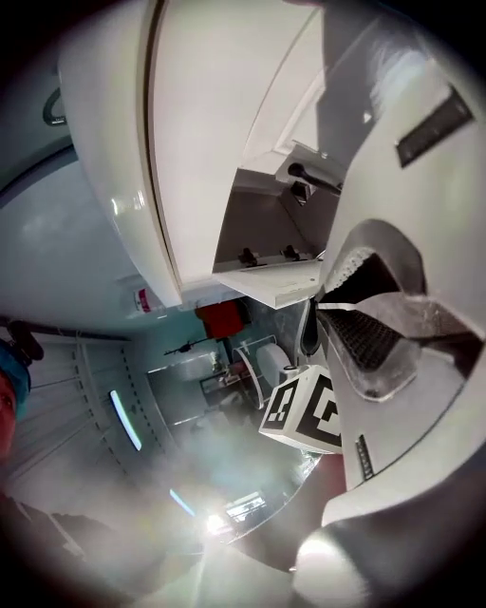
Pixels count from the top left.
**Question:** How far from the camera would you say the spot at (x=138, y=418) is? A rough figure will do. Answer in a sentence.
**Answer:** The distance from the camera to the spot at (x=138, y=418) is 8 ft.

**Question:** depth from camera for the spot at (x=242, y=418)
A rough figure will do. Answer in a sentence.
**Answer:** Along the camera's viewing axis, the spot at (x=242, y=418) is 8 ft out.

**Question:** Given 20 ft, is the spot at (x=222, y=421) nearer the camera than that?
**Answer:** Yes

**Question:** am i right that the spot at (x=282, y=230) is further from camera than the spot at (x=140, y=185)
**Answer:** Yes

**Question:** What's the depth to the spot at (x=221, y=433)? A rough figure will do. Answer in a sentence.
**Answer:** Measured from the camera, the spot at (x=221, y=433) is 8 ft away.

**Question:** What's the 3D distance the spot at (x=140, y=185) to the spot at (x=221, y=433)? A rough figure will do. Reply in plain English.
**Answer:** Straight-line distance, the spot at (x=140, y=185) to the spot at (x=221, y=433): 13 ft.

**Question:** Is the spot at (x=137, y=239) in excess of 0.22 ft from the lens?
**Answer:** Yes

